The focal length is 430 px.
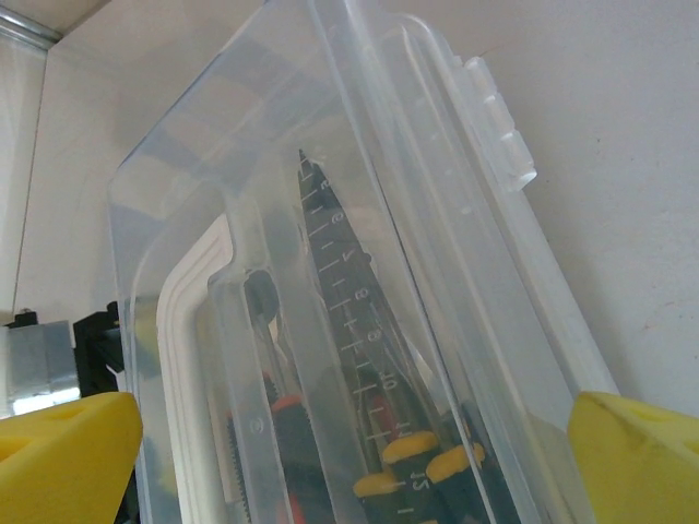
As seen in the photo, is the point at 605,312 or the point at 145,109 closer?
the point at 605,312

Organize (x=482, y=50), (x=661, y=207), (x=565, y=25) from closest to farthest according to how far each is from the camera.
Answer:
(x=661, y=207)
(x=565, y=25)
(x=482, y=50)

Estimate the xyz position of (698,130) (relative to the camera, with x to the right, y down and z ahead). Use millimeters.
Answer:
(134, -50, 162)

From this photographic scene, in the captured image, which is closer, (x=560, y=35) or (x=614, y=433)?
(x=614, y=433)

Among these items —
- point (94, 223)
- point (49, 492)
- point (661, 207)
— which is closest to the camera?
point (49, 492)

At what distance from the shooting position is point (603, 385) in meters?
0.17

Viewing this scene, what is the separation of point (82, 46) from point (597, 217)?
67.3 centimetres

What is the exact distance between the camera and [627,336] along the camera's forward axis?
167 millimetres

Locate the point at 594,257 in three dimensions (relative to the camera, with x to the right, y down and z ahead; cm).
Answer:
(10.3, -0.2, 17.7)

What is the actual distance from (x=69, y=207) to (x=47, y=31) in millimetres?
320

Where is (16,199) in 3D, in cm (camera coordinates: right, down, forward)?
(-51.8, -9.9, 66.6)

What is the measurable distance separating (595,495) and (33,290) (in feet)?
2.31

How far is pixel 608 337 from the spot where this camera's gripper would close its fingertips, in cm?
12.9

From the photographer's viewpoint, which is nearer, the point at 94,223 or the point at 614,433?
the point at 614,433

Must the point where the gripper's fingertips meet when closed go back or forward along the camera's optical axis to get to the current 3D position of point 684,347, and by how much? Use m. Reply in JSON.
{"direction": "forward", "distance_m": 0.063}

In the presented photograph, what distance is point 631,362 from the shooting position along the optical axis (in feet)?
0.54

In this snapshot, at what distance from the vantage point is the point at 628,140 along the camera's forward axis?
17.5 centimetres

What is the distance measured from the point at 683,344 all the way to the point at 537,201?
7.8 centimetres

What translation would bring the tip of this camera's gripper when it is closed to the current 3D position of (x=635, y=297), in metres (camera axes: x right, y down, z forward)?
(0.112, -0.020, 0.073)

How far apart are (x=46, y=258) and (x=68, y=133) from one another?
0.560ft

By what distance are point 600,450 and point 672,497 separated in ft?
0.06

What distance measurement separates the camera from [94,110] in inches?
20.76

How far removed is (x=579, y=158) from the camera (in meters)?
0.18

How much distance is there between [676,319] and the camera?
0.16m

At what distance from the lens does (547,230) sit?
0.624 feet

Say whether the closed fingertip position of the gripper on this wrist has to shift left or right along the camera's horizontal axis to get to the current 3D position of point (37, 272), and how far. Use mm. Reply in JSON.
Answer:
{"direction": "left", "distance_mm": 430}

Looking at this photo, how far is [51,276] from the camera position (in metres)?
0.56
